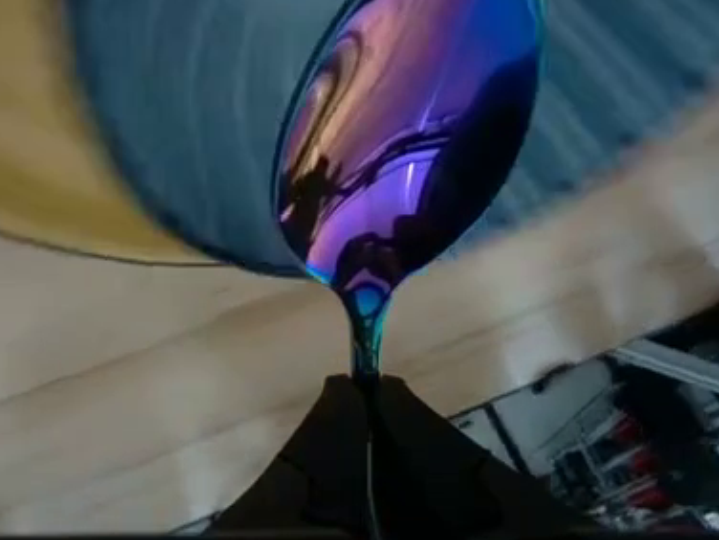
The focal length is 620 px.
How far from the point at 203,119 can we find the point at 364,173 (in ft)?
0.16

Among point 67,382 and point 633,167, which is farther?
point 633,167

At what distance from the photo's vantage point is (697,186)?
33.6 cm

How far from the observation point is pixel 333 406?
9.0cm

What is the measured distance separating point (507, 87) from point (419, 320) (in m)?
0.24

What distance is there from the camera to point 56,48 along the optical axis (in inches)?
4.33

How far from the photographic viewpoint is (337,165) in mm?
103

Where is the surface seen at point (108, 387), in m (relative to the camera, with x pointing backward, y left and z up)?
(-0.254, 0.107, -0.050)

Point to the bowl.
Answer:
(194,127)

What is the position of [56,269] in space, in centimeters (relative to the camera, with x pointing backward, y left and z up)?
(-17.5, 8.9, 0.0)

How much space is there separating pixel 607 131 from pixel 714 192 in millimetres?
148

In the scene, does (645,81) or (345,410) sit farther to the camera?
(645,81)

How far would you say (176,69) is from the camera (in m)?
0.12

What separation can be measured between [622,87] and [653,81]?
14 millimetres

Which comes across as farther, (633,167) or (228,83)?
(633,167)

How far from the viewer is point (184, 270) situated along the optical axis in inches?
8.02

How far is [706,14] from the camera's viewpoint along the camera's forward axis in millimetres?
203

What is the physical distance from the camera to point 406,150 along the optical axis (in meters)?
0.10
